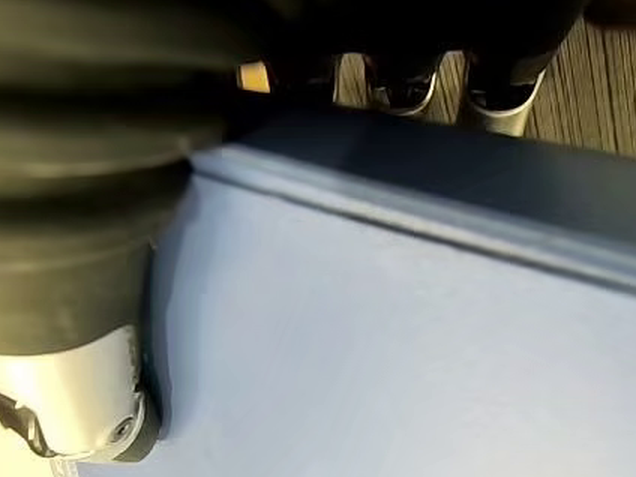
What's the z-distance of the surface at (179, 402) from the camera? (Unit: centimetres) Leave out the unit.
9.1
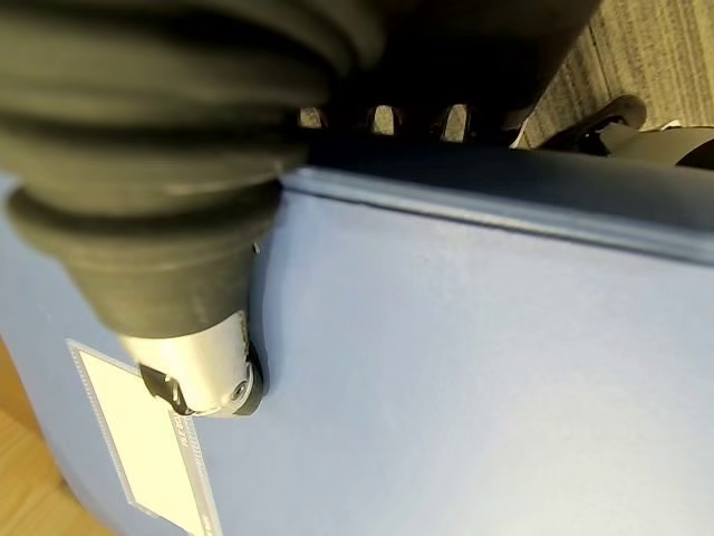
What's the z-distance of the surface at (363, 500) from the camera? (Unit: centimetres) Leave out the unit.
10.7
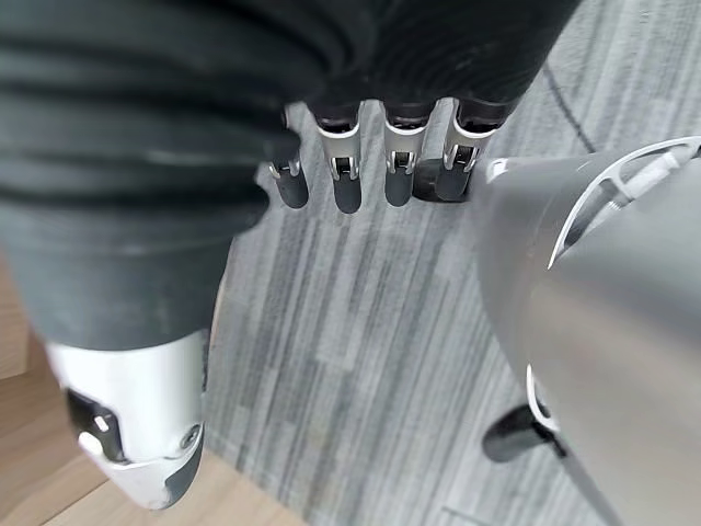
What's the z-distance of the surface at (547, 285) from the camera? (Unit: centimetres) Leave out the unit.
16.9
